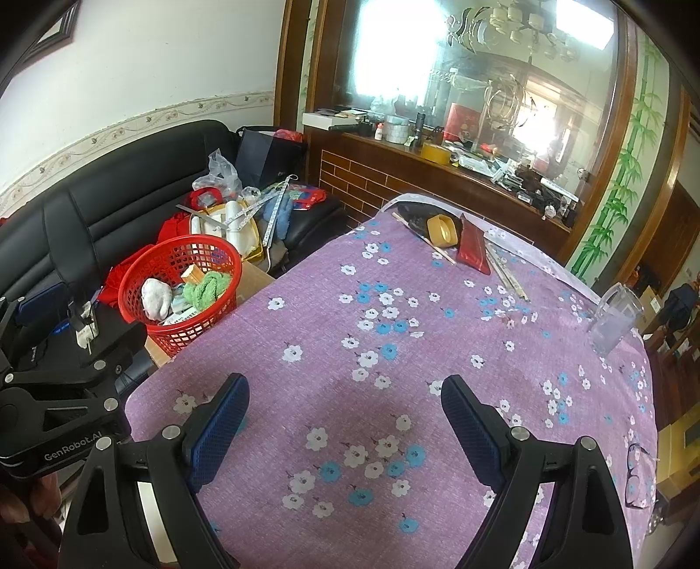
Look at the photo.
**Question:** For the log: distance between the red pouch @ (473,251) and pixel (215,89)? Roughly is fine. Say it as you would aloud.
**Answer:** one thousand four hundred eighty-six millimetres

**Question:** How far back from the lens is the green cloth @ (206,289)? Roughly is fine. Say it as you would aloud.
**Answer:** three hundred sixty-nine millimetres

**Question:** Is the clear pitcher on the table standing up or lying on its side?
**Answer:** The clear pitcher is standing upright.

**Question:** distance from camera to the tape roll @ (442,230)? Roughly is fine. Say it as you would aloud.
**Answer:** five hundred seventeen millimetres

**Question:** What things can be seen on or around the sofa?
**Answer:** There is a red plastic basket holding cloth items, along with plastic bags, red fabric, a dark box-like item and a white and yellow bag.

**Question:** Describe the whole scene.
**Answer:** A table with a flowered purple cloth fills the middle of a room, with a few items near its far and right edges. A black sofa piled with bags and other belongings is on the left, and a cluttered ledge runs below a large glass panel at the back. Black gripper parts show at the lower edges of the view.

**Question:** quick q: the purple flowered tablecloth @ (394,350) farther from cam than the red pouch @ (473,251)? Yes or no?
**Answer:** no

